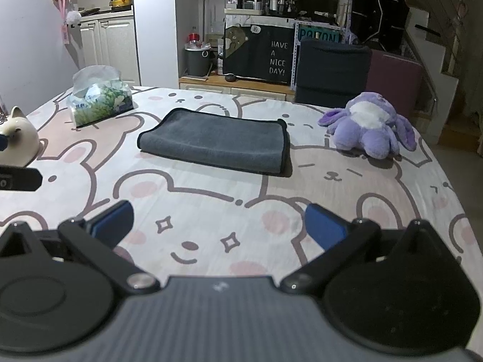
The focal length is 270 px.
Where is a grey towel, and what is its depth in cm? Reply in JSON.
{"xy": [256, 146], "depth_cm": 53.6}
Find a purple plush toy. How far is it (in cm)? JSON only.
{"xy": [369, 124], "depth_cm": 51.1}
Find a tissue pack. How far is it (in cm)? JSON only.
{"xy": [100, 95], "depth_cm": 63.6}
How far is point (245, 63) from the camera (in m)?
2.266
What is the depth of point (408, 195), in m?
0.409
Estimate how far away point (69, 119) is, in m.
0.670
